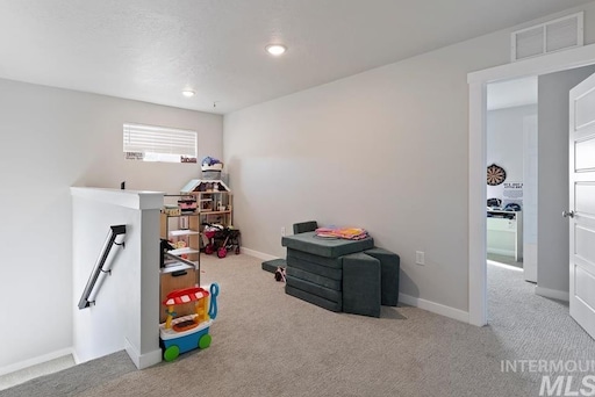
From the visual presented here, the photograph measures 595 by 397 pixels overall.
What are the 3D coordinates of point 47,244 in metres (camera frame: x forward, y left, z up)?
(3.93, 3.36, -0.61)

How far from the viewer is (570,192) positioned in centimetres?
320

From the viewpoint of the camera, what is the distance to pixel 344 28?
8.41ft

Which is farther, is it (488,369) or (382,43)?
(382,43)

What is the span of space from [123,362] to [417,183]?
9.78 ft

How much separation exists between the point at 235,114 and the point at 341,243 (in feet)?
11.1

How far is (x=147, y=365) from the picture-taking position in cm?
213

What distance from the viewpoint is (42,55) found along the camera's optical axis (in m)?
2.88

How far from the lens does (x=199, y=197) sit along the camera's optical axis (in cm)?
513

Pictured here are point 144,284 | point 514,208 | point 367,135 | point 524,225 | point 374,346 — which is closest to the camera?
point 144,284

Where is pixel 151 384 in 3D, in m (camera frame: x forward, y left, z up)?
(1.95, 0.93, -1.17)

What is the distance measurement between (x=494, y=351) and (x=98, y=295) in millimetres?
3516

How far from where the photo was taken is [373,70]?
353cm

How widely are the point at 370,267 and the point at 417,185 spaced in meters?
0.99

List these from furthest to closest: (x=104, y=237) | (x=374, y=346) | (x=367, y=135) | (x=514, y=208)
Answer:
(x=514, y=208) → (x=367, y=135) → (x=104, y=237) → (x=374, y=346)

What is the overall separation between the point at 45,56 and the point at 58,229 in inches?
89.9

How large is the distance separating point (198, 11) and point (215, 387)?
2.60 meters

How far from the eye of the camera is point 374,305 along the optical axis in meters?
3.03

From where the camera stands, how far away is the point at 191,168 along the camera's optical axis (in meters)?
5.39

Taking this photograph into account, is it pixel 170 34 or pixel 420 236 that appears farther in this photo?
pixel 420 236

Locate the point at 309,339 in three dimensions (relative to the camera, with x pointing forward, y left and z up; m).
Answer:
(2.60, -0.09, -1.13)

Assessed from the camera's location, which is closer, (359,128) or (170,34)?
(170,34)

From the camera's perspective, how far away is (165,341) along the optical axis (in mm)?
2208
